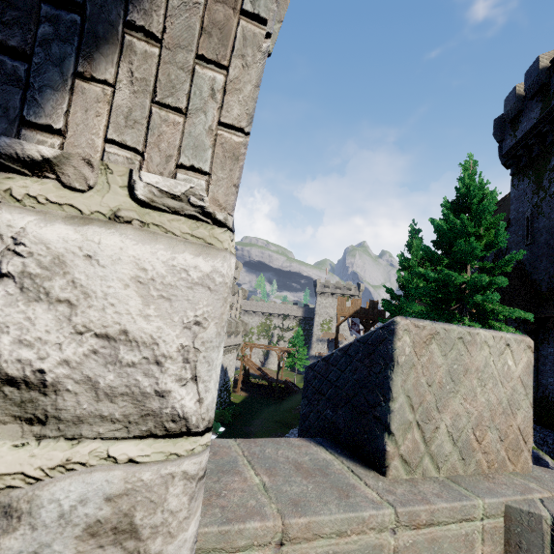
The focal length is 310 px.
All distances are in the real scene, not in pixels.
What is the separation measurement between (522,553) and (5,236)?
2832mm

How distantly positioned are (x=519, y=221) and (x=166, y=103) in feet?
82.3

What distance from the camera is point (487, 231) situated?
15167mm

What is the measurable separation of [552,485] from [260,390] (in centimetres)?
5336

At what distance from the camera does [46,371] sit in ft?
2.66

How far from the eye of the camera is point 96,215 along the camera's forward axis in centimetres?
89

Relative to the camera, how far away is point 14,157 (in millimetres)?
835

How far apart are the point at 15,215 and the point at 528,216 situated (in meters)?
24.5

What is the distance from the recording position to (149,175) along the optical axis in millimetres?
958

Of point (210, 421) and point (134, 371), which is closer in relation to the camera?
point (134, 371)

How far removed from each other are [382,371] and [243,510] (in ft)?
3.80

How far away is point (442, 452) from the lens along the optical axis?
6.64 ft

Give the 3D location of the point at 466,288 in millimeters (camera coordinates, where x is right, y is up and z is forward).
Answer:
(8642, -556, 14332)

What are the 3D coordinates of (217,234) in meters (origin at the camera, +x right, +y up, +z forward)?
(-0.20, 0.14, 1.03)

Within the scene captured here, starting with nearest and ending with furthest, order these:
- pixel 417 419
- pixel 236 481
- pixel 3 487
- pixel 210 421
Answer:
pixel 3 487 → pixel 210 421 → pixel 236 481 → pixel 417 419

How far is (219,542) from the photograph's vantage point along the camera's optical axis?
1228mm

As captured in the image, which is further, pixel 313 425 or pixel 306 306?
pixel 306 306

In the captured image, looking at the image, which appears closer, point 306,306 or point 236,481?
point 236,481

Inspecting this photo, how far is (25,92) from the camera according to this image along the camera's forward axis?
0.85 meters

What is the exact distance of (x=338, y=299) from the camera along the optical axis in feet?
134

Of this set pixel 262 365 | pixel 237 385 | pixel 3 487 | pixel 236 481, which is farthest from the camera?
pixel 262 365

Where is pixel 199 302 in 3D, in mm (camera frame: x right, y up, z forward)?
(-247, -81, 977)

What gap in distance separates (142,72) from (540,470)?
11.5 feet
